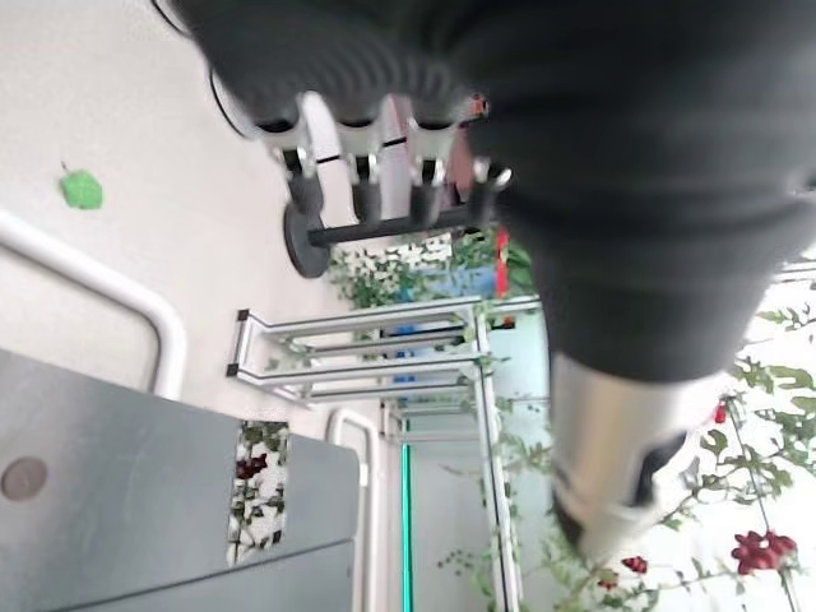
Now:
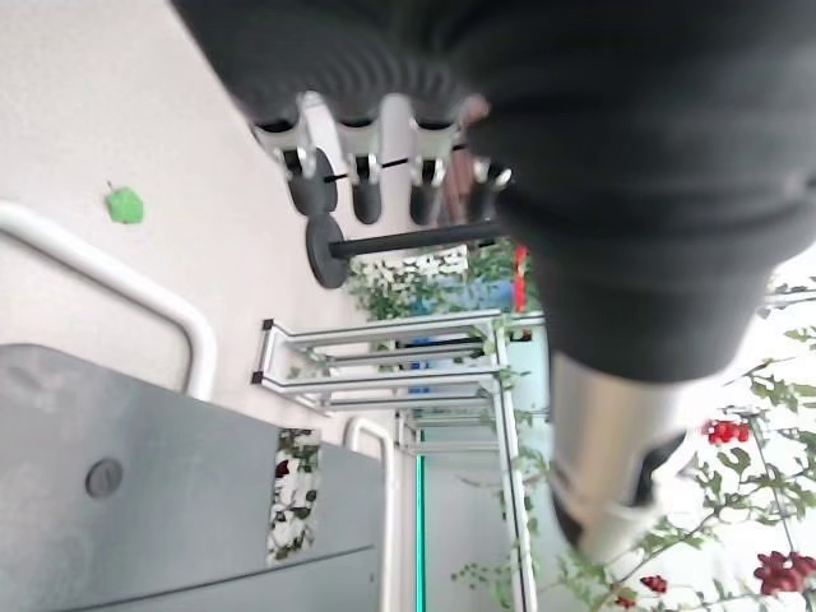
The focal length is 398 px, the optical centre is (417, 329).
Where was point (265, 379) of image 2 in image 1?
[241, 371]
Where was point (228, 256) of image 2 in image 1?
[198, 244]
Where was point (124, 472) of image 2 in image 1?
[49, 472]
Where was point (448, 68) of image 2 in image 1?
on the gripper
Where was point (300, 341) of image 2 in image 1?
[278, 331]
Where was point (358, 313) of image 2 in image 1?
[340, 302]
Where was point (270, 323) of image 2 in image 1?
[246, 313]
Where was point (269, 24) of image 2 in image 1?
on the gripper
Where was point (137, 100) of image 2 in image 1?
[93, 77]
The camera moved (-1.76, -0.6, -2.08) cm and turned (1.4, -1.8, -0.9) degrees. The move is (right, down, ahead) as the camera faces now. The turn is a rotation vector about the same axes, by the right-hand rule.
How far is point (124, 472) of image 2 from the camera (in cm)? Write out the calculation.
In image 1: (49, 472)
Lens distortion: small
Corrected for the turn = (49, 472) rotated by (-1.4, 1.8, 0.9) degrees = (66, 473)
Parallax in x = 66 - 124 = -58 px
Pixels from centre = 66 - 417 = -351 px
Depth = (focal length · move right - pixels from centre · move ahead) / parallax = (398 · (-1.76) - (-351) · (-2.08)) / (-58) = (-700.48 - 730.08) / (-58) = -1430.56 / (-58) = 24.7 cm
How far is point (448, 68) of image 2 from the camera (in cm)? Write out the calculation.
In image 1: it moves with the camera, so can't triangulate
Estimated depth ≈ 7.1 cm
